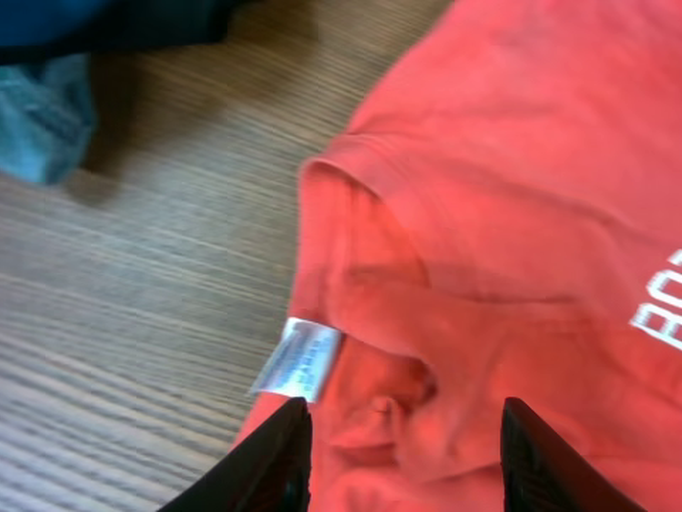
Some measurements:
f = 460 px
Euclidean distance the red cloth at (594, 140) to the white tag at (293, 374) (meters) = 0.178
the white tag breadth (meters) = 0.025
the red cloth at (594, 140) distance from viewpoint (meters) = 0.224
